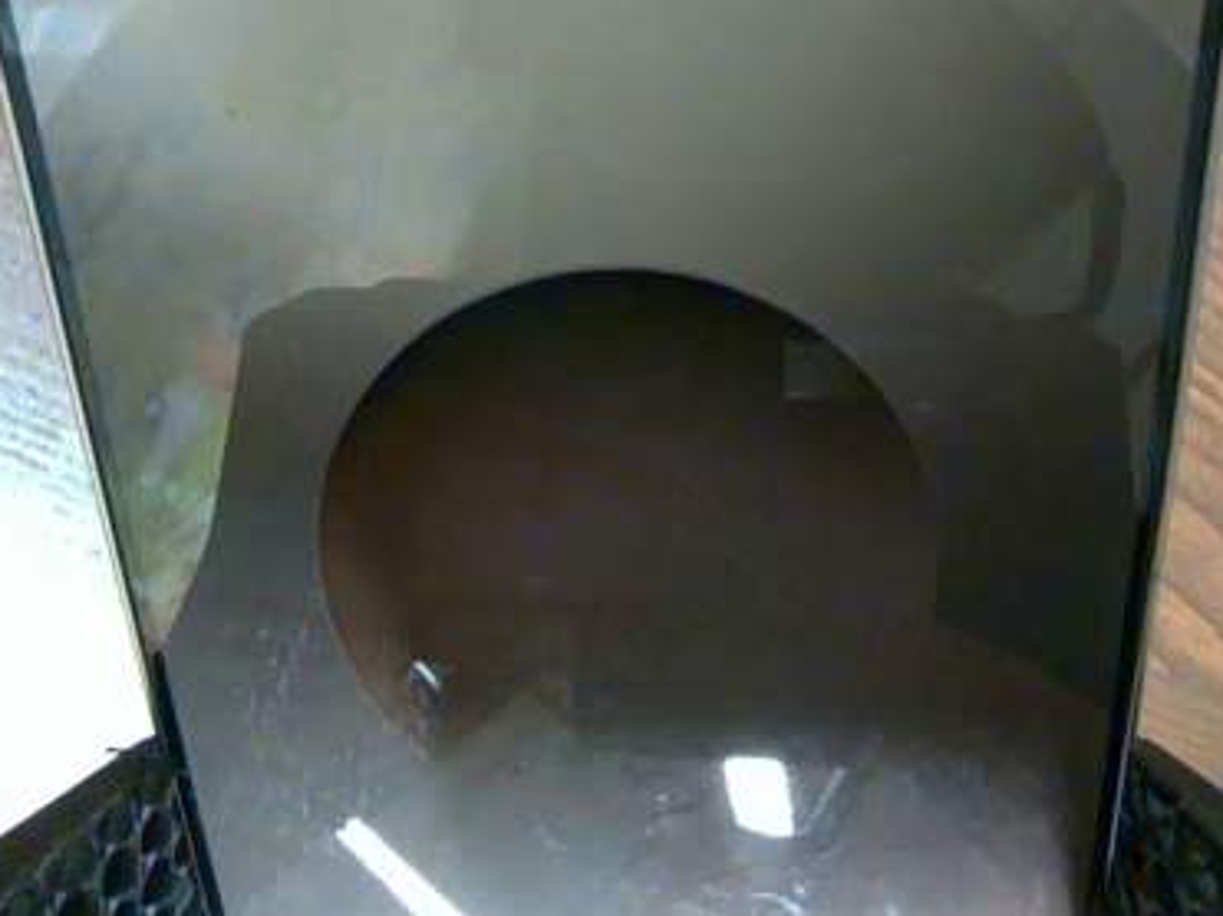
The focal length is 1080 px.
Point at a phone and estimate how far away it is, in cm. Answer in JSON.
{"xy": [614, 172], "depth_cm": 7.1}
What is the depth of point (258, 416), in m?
0.08
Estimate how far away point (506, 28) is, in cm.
6.7
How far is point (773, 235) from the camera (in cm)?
7.2
